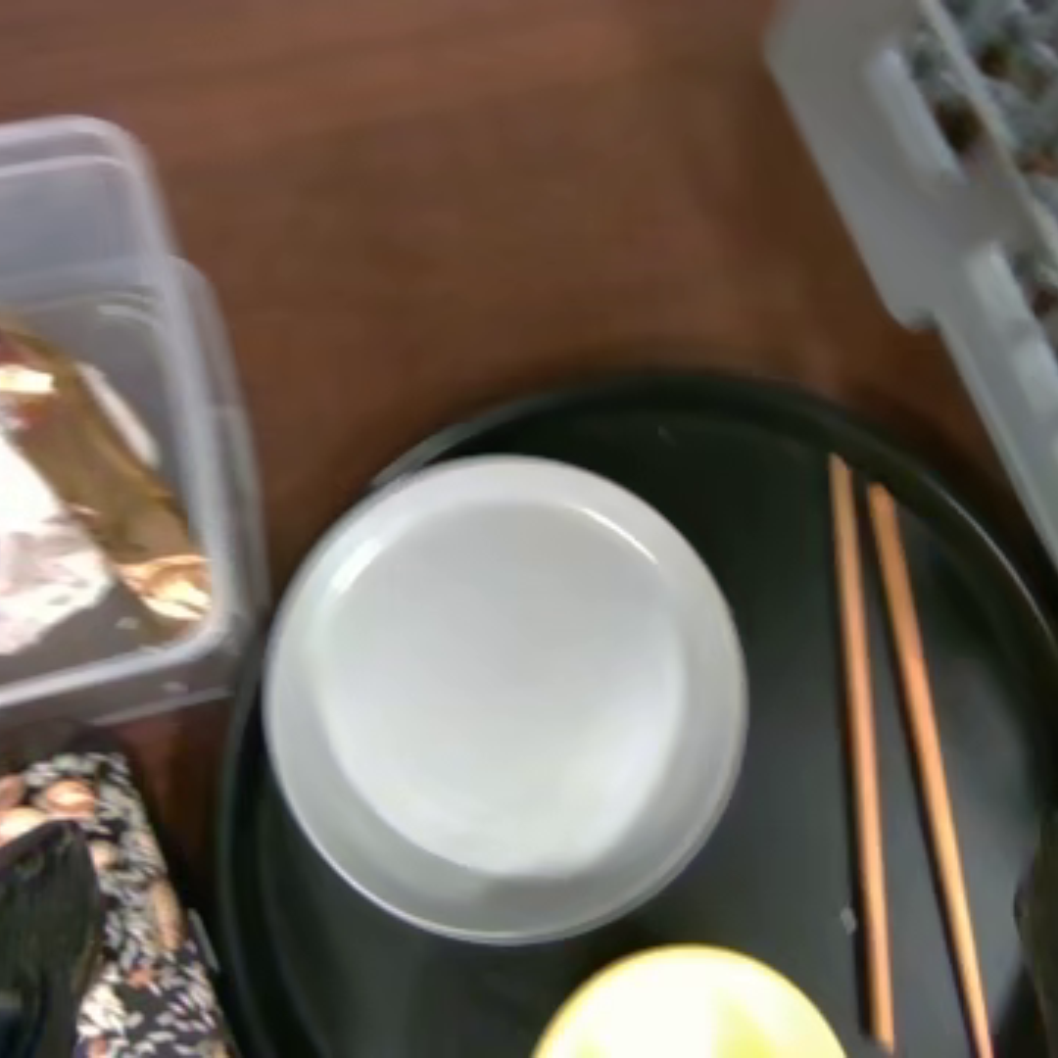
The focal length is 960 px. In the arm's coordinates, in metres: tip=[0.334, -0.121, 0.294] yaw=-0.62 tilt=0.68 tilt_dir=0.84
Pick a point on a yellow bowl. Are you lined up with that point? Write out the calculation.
Yellow bowl: at (686, 1000)
Going straight down, the gripper lands at: (491, 772)
Offset right in the image ≈ 0.074 m
Offset up in the image ≈ -0.082 m
Image right, in the arm's axes = (cos(yaw), sin(yaw)) = (cos(-0.62), sin(-0.62)) = (0.814, -0.581)
Image up, in the arm's axes = (-sin(yaw), cos(yaw)) = (0.581, 0.814)
Move = offset right × image right + offset up × image up = 0.074 × (0.814, -0.581) + (-0.082) × (0.581, 0.814) = (0.013, -0.110) m
Goal = tip + move = (0.334, -0.121) + (0.013, -0.110) = (0.347, -0.231) m
Distance to move = √(0.013² + (-0.110)²) = 0.111 m
Lined up (within 0.02 m)? 0.111 ≥ 0.02, so no
